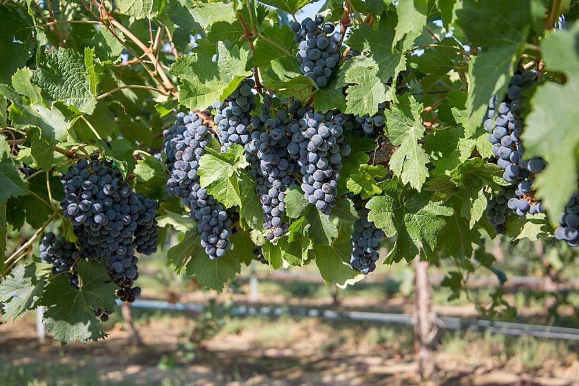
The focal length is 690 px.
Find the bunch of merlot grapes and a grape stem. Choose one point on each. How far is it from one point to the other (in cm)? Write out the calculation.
Bunch of merlot grapes: at (513, 144), depth ≈ 73.7 cm
Grape stem: at (250, 43), depth ≈ 83.7 cm
Gap in the image plane ≈ 31.5 cm
Depth gap = 83.7 − 73.7 = 10.0 cm
Total distance = √(gap in the image plane² + depth gap²) = √(31.5² + 10.0²) = 33.0 cm
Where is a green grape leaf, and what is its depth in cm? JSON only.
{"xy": [407, 141], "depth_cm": 79.7}
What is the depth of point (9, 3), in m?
1.01
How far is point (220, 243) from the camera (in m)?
0.93
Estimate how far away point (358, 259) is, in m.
0.92
